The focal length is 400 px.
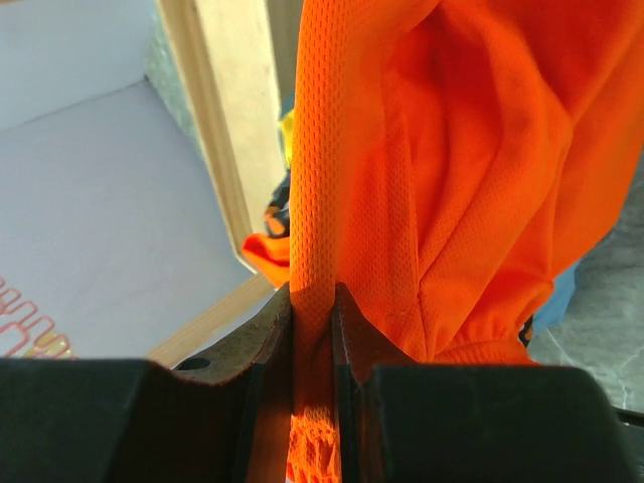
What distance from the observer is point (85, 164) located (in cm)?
75.5

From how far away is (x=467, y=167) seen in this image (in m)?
0.19

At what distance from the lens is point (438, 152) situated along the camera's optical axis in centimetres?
19.1

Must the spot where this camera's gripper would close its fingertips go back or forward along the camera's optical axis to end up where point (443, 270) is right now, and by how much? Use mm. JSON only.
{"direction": "forward", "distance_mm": 33}

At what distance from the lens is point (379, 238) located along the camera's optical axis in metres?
0.16

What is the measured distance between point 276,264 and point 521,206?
21.9cm

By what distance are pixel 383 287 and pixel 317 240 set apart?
2.08 inches

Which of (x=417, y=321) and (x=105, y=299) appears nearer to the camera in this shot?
(x=417, y=321)

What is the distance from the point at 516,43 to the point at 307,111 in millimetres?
127

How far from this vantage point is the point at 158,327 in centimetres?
78.1

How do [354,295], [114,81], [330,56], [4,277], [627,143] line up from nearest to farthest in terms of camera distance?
[330,56]
[354,295]
[627,143]
[4,277]
[114,81]

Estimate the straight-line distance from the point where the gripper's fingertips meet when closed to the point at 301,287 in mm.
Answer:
30

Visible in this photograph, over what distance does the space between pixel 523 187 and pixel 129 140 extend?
0.81 metres

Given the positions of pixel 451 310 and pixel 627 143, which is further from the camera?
pixel 627 143

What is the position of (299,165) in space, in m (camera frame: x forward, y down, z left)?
(0.116, -0.022, 0.009)

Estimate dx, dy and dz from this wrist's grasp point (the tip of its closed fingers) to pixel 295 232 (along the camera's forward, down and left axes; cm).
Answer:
(-3.0, -2.0, 0.5)

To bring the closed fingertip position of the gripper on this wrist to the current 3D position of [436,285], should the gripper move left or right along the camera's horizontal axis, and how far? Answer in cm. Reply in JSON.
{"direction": "right", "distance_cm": 5.4}

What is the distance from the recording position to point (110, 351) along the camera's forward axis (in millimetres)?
734

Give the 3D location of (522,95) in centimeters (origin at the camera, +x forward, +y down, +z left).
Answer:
(18.3, -6.7, -9.0)

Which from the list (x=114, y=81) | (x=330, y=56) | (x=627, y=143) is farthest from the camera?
(x=114, y=81)

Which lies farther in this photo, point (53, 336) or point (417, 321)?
point (53, 336)

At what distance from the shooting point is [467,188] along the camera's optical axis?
0.613ft

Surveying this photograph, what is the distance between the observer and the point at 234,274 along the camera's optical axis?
87.2 centimetres

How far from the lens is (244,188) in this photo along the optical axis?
732 mm

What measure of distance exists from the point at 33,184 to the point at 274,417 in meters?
0.83

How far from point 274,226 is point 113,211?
0.58 meters

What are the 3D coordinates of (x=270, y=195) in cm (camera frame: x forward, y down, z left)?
(67.5, -7.4, 10.2)
